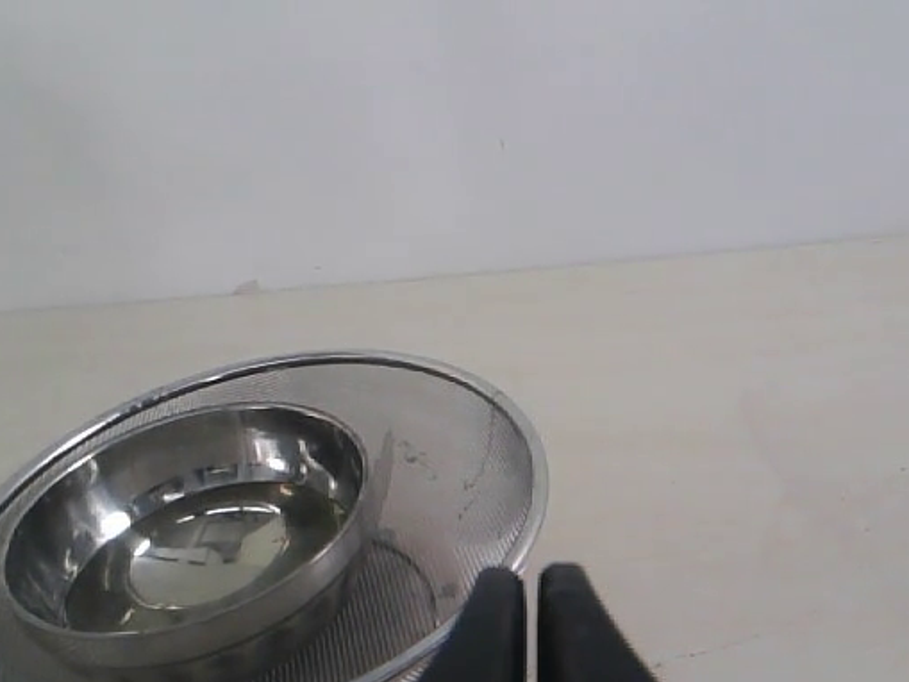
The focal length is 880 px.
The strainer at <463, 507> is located 0.29 m from the end effector's fingertips.
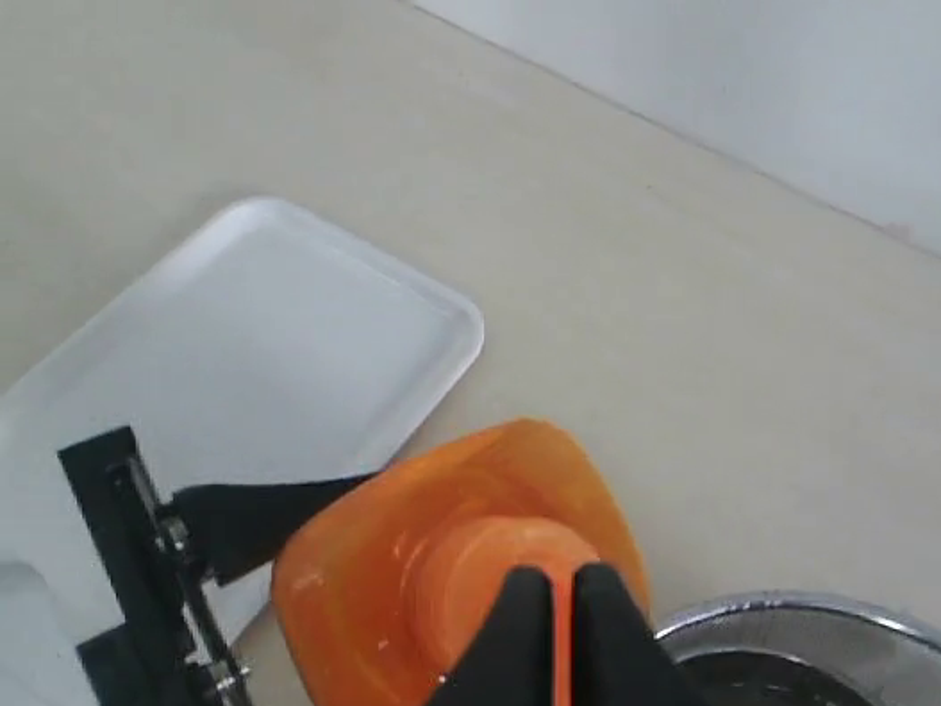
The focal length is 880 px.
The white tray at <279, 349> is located 0.43 m from the end effector's fingertips.
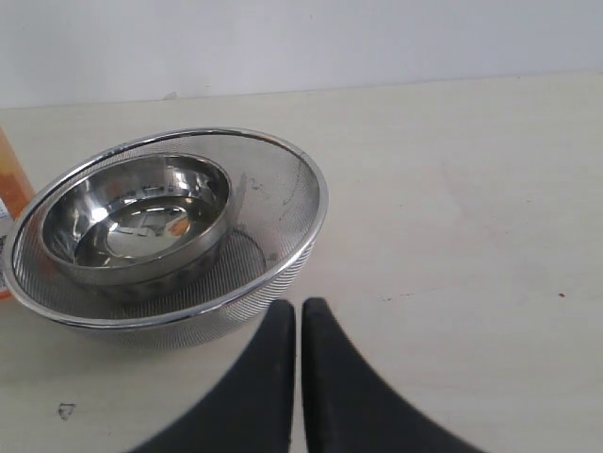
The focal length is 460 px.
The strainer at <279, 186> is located 0.24 m from the end effector's fingertips.
